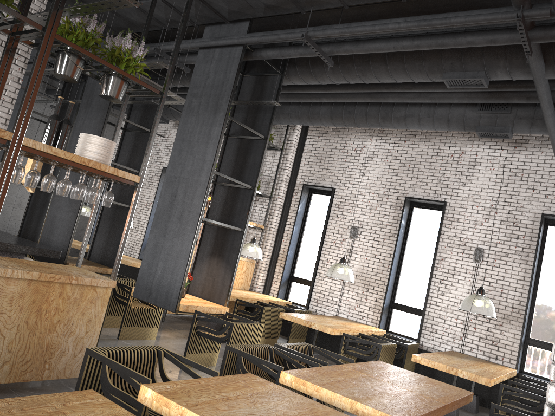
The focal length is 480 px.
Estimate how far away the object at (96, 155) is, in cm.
449.4
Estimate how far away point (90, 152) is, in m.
4.478
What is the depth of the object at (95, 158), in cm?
449.2
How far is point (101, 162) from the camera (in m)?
4.472
